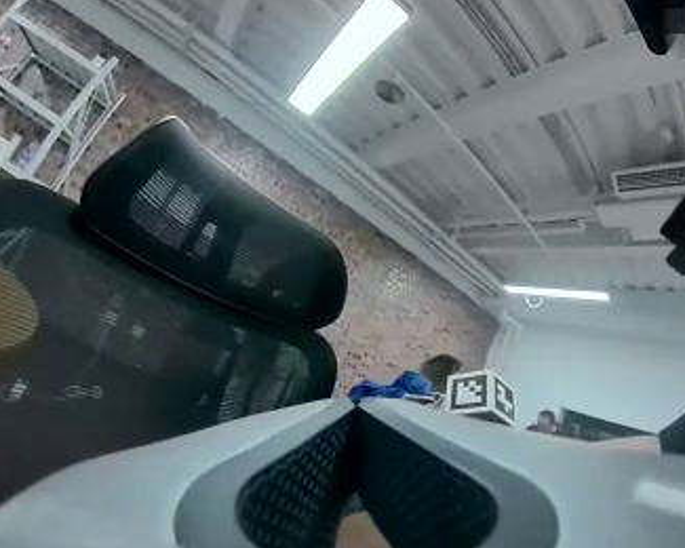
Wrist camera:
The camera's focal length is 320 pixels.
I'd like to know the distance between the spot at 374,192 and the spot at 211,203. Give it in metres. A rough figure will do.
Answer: 2.8 m
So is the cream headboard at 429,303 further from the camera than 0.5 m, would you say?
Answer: no cream headboard visible
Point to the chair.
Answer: 83,363
